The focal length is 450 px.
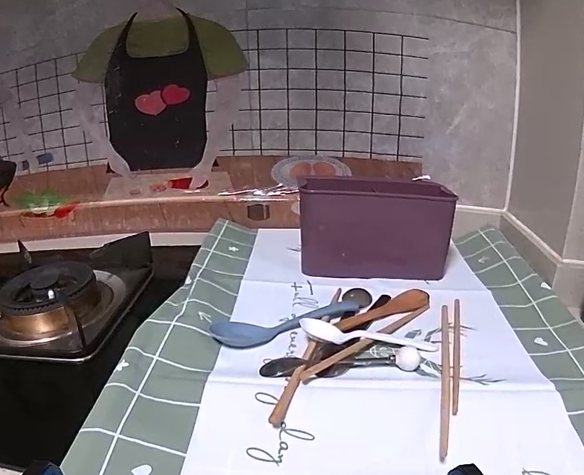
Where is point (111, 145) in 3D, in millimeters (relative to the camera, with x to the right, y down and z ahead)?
(-279, -156, 658)

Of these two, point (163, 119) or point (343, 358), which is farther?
point (163, 119)

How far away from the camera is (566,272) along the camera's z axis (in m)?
0.468

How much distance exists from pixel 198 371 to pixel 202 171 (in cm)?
39.2

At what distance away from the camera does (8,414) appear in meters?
0.283

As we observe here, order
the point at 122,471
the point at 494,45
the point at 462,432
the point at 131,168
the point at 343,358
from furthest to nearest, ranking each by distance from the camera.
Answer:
the point at 131,168 → the point at 494,45 → the point at 343,358 → the point at 462,432 → the point at 122,471

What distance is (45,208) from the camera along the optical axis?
2.251 ft

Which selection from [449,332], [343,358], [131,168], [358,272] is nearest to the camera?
[343,358]

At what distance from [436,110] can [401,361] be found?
0.412 metres

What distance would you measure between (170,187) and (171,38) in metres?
0.236

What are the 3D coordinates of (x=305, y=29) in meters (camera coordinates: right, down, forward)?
(0.024, -0.302, 0.591)

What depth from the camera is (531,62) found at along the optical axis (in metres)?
0.545

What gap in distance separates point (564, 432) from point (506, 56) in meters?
0.535

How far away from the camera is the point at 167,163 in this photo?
2.185 ft

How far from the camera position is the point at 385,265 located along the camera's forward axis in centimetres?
52.4

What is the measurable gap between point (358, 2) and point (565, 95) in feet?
0.989

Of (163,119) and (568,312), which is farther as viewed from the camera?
(163,119)

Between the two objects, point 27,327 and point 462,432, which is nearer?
point 462,432

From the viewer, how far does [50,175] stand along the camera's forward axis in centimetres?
67.5

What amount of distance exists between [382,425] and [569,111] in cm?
43.7

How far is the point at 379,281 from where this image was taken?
1.716 ft

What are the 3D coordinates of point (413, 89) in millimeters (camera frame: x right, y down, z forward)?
(176, -222, 612)

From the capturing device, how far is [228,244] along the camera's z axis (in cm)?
59.9
